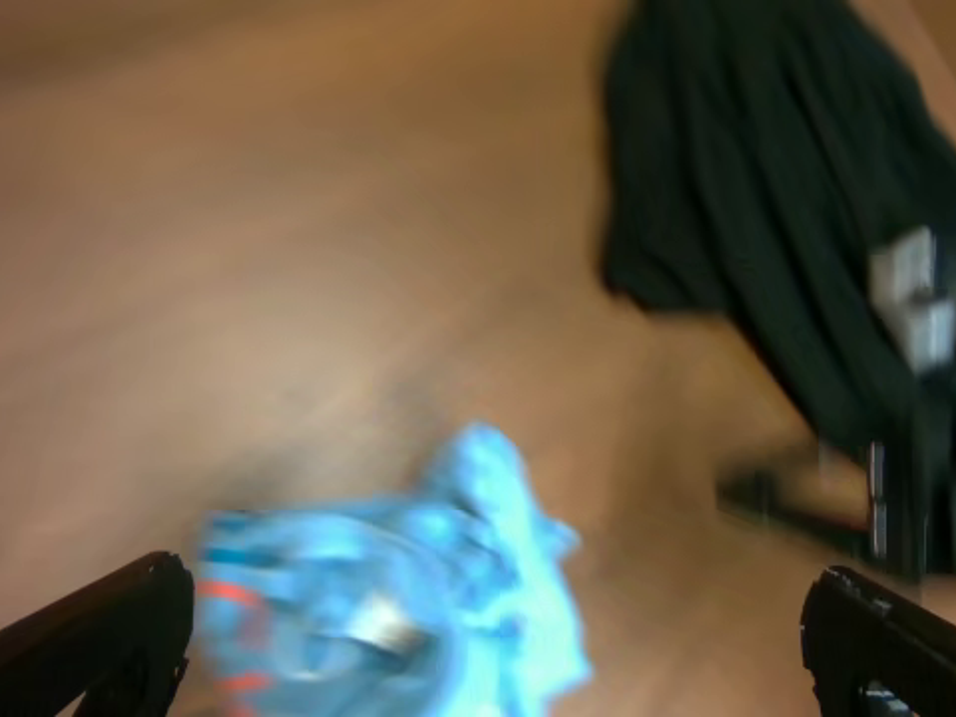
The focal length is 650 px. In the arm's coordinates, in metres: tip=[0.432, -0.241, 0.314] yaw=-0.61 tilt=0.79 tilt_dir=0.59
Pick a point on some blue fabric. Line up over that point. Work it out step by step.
Blue fabric: pixel (445, 550)
Going straight down, the gripper lands at: (323, 548)
Offset right in the picture ≈ 0.062 m
Offset up in the picture ≈ -0.001 m
Picture right, in the arm's axes = (cos(yaw), sin(yaw)) = (cos(-0.61), sin(-0.61)) = (0.820, -0.573)
Picture up, in the arm's axes = (-sin(yaw), cos(yaw)) = (0.573, 0.820)
Move = offset right × picture right + offset up × picture up = 0.062 × (0.820, -0.573) + (-0.001) × (0.573, 0.820) = (0.050, -0.036) m
Goal = tip + move = (0.432, -0.241) + (0.050, -0.036) = (0.482, -0.277) m
Length of the move = √(0.050² + (-0.036)²) = 0.062 m
Already lined up (within 0.02 m)? 0.062 ≥ 0.02, so no
